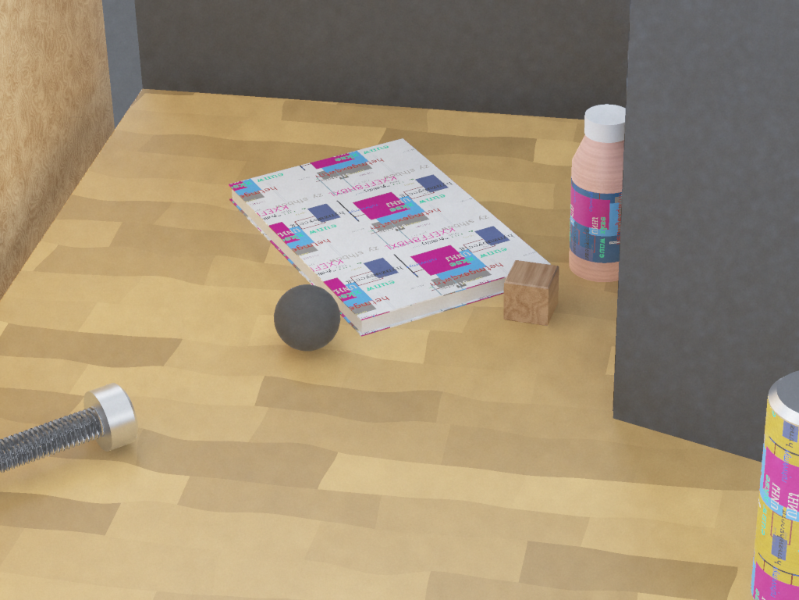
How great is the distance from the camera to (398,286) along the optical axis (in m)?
1.389

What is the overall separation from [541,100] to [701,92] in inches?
20.53

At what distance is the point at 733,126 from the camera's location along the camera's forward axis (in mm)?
1138

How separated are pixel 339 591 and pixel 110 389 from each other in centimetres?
20.4

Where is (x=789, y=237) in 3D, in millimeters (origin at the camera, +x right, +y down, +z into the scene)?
(215, -35, 1153)

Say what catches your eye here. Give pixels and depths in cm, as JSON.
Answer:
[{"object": "bolt", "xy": [91, 423], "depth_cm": 124.2}, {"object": "block", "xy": [530, 292], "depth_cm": 135.7}]

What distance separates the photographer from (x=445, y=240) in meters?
1.439

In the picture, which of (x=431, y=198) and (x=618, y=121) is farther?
(x=431, y=198)

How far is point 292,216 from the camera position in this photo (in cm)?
147.2

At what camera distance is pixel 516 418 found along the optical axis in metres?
1.280

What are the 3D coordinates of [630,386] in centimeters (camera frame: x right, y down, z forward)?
(13.9, 5.2, 125.9)

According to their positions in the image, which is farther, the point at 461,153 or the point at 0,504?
the point at 461,153

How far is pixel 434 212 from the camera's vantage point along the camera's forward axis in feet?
4.832

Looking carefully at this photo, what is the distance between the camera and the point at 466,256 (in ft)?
4.658

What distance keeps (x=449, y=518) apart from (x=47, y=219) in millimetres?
516

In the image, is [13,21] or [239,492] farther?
[13,21]

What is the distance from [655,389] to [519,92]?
0.462 m

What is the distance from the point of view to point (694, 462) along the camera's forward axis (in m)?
1.238
